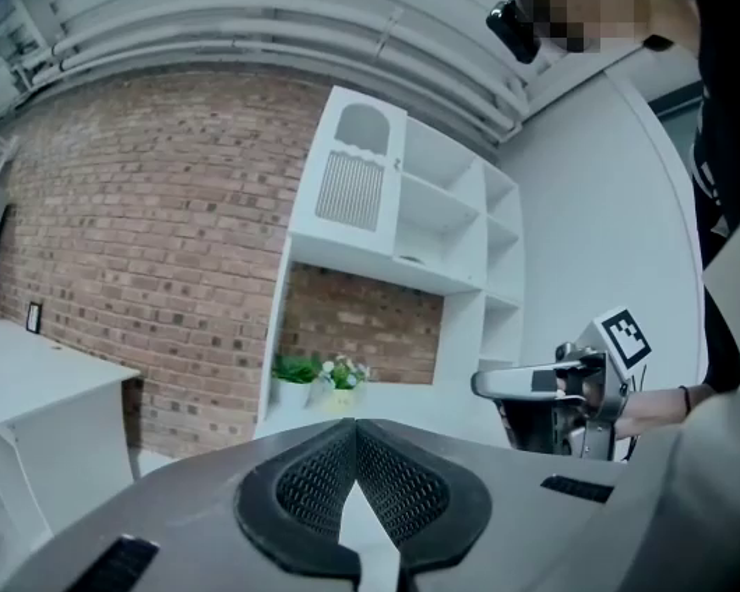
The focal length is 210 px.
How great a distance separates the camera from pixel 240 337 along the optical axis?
705mm

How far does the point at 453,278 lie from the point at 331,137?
609 millimetres

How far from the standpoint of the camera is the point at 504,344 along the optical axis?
88.8cm

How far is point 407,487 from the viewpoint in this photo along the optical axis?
0.204ft

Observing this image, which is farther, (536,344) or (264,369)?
(536,344)

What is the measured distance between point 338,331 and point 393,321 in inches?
10.01

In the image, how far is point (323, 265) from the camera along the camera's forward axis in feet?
2.58

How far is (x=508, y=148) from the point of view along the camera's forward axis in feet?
4.48

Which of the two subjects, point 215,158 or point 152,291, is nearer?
point 152,291

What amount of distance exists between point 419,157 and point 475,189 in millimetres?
300

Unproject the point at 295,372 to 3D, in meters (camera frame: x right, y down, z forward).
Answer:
(-0.218, 0.224, 0.570)

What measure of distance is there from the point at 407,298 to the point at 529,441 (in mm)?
831

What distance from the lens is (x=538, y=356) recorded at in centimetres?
100.9

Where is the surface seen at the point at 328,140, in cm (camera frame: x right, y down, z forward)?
(-11.8, -48.9, 57.6)

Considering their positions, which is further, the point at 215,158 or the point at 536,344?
the point at 536,344

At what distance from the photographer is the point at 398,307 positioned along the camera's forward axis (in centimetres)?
96.4

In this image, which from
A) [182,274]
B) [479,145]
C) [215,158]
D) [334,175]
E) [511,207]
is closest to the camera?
[334,175]

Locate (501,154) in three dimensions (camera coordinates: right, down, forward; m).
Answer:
(1.084, -1.161, 1.434)

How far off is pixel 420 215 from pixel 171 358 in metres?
1.19

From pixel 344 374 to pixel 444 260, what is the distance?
69.5 cm

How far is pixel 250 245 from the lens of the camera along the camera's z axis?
754 millimetres

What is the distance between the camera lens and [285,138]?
844 millimetres

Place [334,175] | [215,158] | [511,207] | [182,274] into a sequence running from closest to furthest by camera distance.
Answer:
[334,175] < [182,274] < [215,158] < [511,207]
